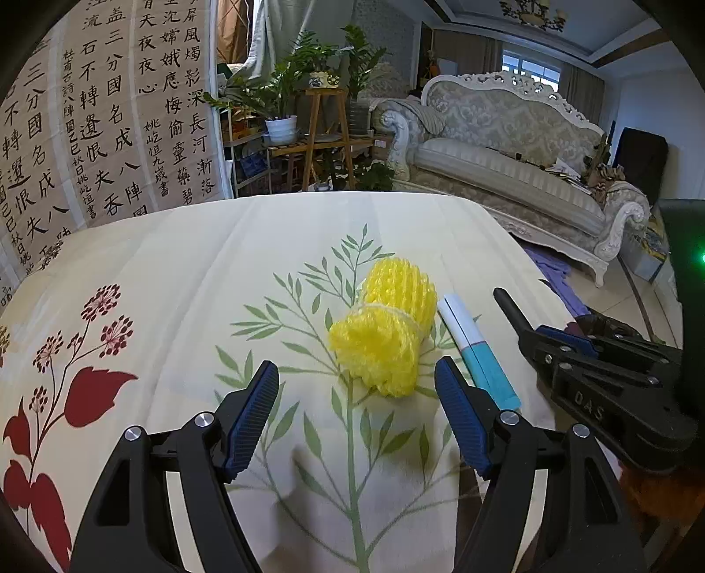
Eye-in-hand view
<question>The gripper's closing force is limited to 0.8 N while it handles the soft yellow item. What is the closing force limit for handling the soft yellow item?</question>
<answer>The closing force limit is 0.8 N.</answer>
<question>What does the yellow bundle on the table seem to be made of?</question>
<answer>It seems to be made of thin, bumpy plastic or foam.</answer>
<question>How long would a straight line from the pale sofa located at x=506, y=167 to the spot at pixel x=332, y=470 be (mm)? No need to be exact. Answer in JSON.</question>
<answer>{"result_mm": 1643}</answer>
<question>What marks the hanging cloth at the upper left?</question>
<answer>Columns of black Chinese characters</answer>
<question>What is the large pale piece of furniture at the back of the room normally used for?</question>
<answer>Sitting on</answer>
